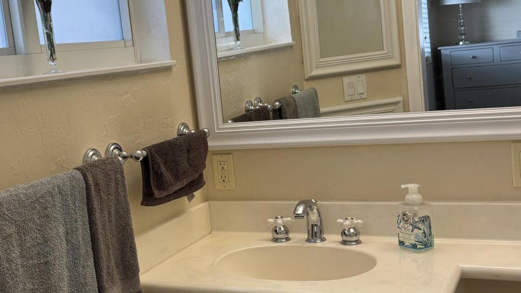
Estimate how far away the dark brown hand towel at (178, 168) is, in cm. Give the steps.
Opposite edges: (188, 131), (188, 199)
True size ≈ 19.0 cm
Size in the image = 199 − 131 = 68 px
Focal length ≈ 690 px
Distance from the camera = focal length × true size / size in the image = 690 × 19.0 / 68 = 192.8 cm
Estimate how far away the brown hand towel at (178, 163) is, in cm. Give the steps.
Opposite edges: (188, 131), (188, 199)
True size ≈ 19.0 cm
Size in the image = 199 − 131 = 68 px
Distance from the camera = focal length × true size / size in the image = 690 × 19.0 / 68 = 192.8 cm
